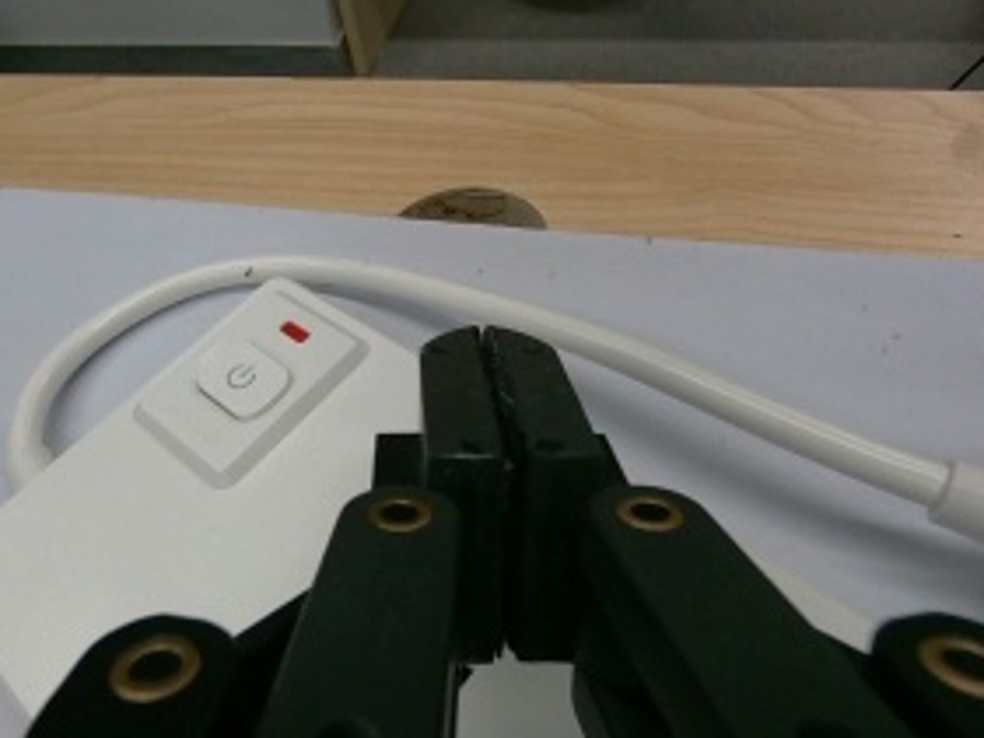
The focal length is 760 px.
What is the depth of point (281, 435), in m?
0.134
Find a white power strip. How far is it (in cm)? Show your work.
Location: (173, 522)
Edges: (5, 673), (395, 344)
Apparent size = sqrt((395 - 5)^2 + (673 - 344)^2) = 510 px
Actual size: about 8.2 cm
Depth = focal length * actual size / apparent size = 760 * 8.2 / 510 = 12.2 cm
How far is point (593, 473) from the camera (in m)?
0.076
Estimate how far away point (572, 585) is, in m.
0.077
